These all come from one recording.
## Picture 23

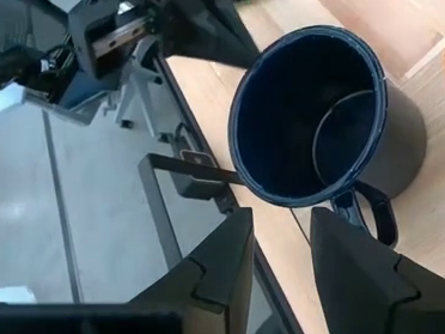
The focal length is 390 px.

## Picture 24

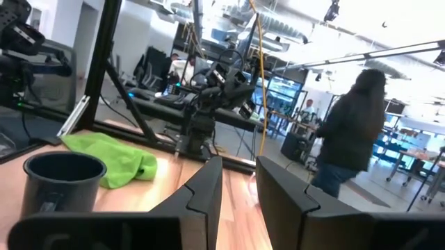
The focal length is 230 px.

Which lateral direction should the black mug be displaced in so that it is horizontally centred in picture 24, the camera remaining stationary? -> right
